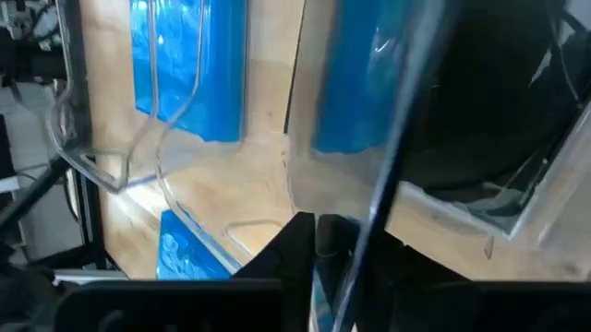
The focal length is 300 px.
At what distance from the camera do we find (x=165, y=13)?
0.819 ft

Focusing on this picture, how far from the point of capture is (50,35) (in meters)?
0.453

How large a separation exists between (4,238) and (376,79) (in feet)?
1.976

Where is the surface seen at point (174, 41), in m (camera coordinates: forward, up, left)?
(0.251, 0.105, 0.103)

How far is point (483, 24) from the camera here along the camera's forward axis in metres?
0.143

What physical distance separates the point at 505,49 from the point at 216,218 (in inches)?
11.59

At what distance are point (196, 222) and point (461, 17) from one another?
33.3 centimetres

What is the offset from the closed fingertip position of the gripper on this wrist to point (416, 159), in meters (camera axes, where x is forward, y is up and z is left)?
(0.069, 0.023, -0.060)

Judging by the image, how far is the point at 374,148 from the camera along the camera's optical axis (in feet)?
0.612

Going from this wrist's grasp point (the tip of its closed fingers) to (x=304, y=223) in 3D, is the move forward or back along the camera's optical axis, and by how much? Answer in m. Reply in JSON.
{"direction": "back", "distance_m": 0.020}

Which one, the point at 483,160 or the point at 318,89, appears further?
the point at 318,89

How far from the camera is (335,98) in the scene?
0.198 metres

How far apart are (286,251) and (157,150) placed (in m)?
0.374

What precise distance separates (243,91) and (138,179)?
28.6 cm

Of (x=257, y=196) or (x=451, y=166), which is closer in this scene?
(x=451, y=166)

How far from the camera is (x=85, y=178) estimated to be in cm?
54.0

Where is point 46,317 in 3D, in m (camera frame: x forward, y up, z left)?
(0.304, -0.155, 0.257)

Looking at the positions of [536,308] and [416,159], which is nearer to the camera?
[536,308]

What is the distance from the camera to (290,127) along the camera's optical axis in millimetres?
239

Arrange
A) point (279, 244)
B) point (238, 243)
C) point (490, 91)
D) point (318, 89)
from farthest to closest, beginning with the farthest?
1. point (238, 243)
2. point (318, 89)
3. point (490, 91)
4. point (279, 244)

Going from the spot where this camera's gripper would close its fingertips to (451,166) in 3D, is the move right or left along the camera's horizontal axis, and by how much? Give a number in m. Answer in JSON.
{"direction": "right", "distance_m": 0.075}

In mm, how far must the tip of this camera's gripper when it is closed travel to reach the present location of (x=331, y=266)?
21

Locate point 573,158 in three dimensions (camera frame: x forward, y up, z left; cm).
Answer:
(13.3, 0.4, -12.4)

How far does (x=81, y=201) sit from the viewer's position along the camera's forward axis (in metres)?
0.565

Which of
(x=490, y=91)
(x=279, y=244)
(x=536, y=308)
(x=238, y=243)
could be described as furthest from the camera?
(x=238, y=243)

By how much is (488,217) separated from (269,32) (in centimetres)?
19.7

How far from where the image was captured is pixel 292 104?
0.234 m
